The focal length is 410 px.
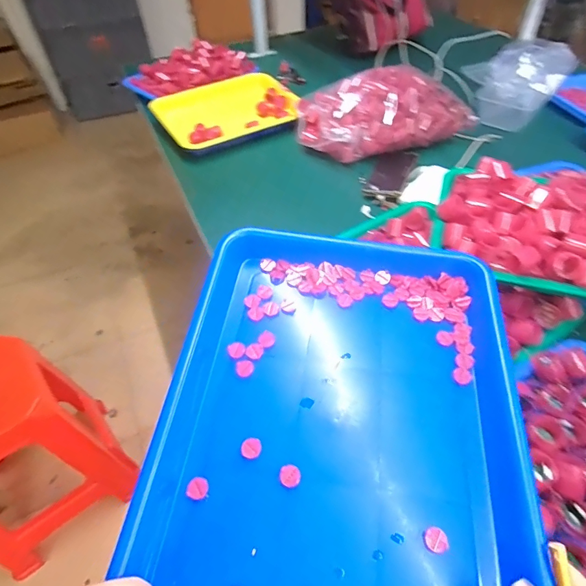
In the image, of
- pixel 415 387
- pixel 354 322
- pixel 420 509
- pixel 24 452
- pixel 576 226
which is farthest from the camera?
pixel 24 452

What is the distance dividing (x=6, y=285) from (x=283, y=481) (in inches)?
75.30

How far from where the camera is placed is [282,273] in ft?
1.278

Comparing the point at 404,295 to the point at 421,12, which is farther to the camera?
the point at 421,12

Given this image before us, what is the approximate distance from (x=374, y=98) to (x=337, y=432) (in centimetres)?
75.1

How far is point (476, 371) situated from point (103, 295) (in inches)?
62.56

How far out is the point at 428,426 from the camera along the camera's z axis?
307 mm

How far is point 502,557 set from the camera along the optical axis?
251mm

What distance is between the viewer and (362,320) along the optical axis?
1.186 ft

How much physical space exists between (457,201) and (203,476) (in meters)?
0.497

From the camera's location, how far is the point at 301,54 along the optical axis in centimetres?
137.3

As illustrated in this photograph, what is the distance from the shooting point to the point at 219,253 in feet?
1.225

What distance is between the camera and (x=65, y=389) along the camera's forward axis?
1154mm

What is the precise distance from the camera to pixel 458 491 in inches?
11.02

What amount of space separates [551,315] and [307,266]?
1.179ft

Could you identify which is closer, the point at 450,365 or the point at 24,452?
the point at 450,365

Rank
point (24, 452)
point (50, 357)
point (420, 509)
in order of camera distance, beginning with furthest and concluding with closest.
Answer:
point (50, 357)
point (24, 452)
point (420, 509)

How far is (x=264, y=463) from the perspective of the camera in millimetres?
290

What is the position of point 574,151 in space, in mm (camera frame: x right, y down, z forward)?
(738, -372, 1080)

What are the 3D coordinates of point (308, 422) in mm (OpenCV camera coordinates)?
(11, 96, 306)

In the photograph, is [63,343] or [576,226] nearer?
[576,226]

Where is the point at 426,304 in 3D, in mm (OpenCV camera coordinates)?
(120, 10, 370)

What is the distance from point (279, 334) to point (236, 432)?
89 mm
